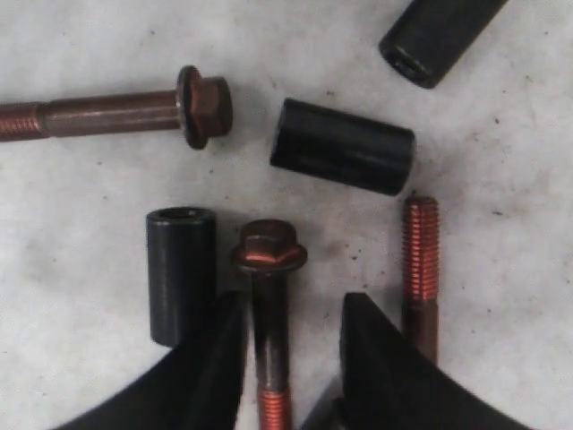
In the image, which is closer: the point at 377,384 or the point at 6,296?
the point at 377,384

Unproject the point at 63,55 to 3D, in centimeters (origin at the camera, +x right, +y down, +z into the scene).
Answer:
(-5.9, -3.7, 11.8)

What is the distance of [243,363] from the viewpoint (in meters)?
0.107

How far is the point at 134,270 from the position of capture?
0.130m

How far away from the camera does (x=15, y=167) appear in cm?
12.4

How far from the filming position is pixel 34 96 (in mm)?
120

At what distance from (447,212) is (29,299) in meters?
0.124

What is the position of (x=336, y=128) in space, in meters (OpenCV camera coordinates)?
(0.012, -0.016, 0.108)

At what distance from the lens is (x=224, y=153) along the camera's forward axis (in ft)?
0.401

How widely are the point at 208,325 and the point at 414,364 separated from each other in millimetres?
42

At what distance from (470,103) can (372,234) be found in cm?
4.4

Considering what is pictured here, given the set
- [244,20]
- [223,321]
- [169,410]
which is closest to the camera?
[169,410]

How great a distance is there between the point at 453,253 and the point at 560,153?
3.9cm

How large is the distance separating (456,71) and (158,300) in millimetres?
98

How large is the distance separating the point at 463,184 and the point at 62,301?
12.1cm

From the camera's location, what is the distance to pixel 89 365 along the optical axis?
136 millimetres

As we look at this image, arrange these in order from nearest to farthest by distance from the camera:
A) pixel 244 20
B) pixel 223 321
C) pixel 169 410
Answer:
pixel 169 410
pixel 223 321
pixel 244 20

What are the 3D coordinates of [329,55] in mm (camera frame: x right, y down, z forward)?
(11, -37, 117)

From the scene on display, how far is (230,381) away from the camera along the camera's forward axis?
0.090 meters

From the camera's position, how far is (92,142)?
0.401 feet

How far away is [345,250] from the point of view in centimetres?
12.7

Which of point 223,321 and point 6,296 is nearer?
point 223,321

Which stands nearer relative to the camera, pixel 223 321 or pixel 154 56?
pixel 223 321
